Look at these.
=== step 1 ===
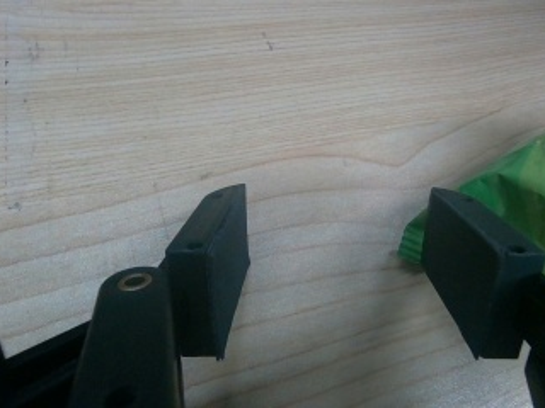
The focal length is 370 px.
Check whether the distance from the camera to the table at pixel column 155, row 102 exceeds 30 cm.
No
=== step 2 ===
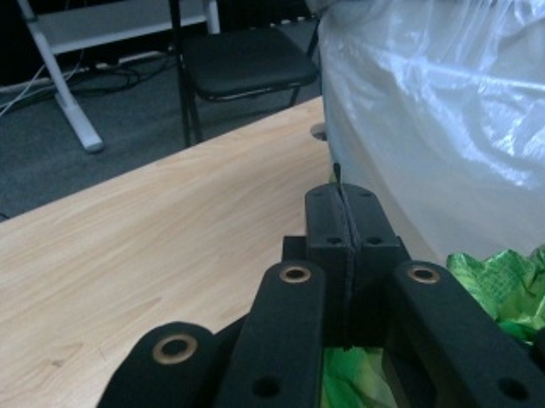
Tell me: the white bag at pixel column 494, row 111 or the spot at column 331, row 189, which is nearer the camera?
The spot at column 331, row 189
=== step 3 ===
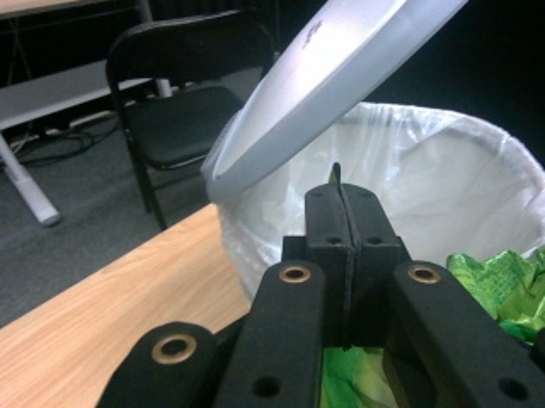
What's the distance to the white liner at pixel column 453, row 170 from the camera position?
Roughly 31 cm
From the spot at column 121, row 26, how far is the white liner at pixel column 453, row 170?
Roughly 185 cm
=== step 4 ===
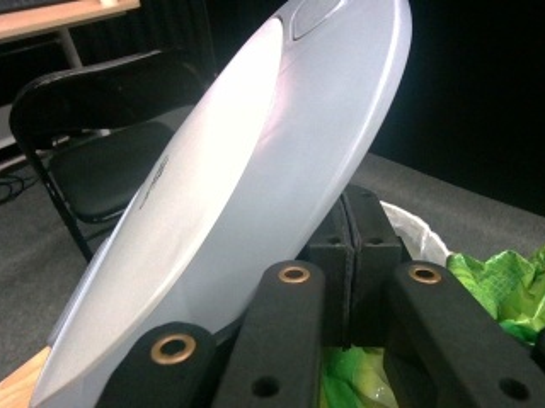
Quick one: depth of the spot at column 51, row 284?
Roughly 133 cm
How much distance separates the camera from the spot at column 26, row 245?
Roughly 148 cm
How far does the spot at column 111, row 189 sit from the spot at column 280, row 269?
Roughly 101 cm
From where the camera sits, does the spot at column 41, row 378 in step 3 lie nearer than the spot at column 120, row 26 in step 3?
Yes
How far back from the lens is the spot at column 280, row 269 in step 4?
Roughly 8 cm
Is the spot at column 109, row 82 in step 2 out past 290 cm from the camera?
No
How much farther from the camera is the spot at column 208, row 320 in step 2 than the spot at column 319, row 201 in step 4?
26 cm
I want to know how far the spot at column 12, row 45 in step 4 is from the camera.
Roughly 155 cm
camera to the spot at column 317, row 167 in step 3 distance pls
Roughly 33 cm
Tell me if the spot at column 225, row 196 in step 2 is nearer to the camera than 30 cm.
No
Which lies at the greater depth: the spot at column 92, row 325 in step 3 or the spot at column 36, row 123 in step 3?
The spot at column 36, row 123 in step 3
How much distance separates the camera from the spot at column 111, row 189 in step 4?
Roughly 99 cm
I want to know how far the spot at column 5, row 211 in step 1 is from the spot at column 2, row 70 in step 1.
Roughly 6 cm
